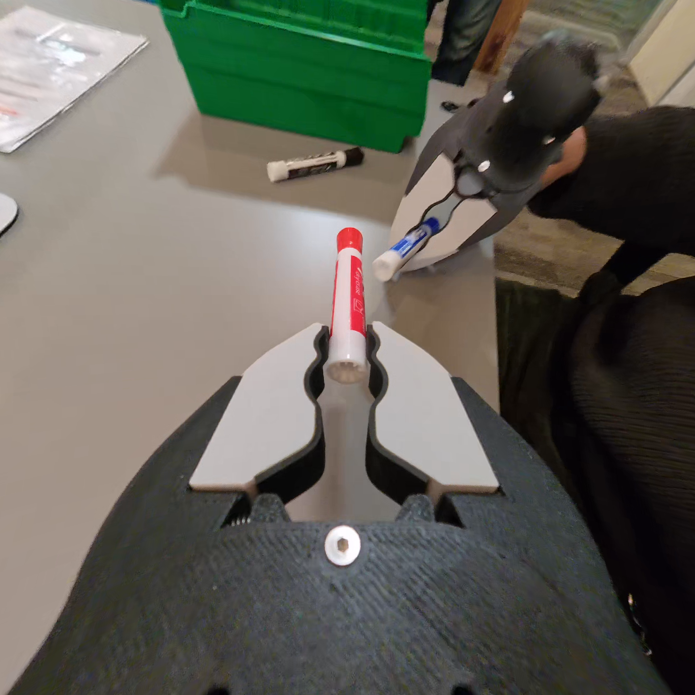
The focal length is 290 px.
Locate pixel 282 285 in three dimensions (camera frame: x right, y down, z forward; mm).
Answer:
(-62, -59, 280)

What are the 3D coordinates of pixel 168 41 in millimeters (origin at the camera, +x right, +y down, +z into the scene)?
(-272, -463, 442)

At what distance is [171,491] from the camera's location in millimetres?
62

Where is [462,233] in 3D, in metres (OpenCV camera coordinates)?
(0.100, -0.099, 0.254)

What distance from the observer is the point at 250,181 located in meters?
0.335

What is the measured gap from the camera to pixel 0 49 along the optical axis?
1.240ft

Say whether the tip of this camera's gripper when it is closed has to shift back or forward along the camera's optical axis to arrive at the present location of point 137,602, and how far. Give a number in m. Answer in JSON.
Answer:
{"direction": "back", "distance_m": 0.101}

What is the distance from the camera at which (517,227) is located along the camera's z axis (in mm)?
1471

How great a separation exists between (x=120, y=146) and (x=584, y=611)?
494 millimetres

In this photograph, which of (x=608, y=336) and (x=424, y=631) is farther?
(x=608, y=336)

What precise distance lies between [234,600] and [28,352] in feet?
0.955

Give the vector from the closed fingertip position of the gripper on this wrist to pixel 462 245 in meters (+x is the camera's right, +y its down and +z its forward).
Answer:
(0.103, -0.081, 0.114)

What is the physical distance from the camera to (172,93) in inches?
15.25

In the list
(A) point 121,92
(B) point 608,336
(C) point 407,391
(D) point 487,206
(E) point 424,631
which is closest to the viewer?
(E) point 424,631

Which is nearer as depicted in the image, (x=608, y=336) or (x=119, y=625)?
(x=119, y=625)

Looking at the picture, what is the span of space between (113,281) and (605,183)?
0.454 meters

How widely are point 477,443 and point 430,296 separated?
9.57 inches

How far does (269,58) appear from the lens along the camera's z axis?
314 millimetres

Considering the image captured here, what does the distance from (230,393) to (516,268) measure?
60.51 inches

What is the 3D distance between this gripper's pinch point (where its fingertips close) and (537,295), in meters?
0.366

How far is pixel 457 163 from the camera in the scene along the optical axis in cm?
23.7

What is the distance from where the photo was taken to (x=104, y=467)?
0.647 ft

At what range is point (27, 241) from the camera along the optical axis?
0.867 ft

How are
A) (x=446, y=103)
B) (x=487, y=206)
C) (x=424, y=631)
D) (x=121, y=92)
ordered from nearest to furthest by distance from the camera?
(x=424, y=631) → (x=487, y=206) → (x=121, y=92) → (x=446, y=103)

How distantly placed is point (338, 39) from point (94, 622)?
0.430 meters

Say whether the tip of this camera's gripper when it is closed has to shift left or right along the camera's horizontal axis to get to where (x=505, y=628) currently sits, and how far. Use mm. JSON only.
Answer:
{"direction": "right", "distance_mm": 24}

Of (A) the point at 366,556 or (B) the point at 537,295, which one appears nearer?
(A) the point at 366,556
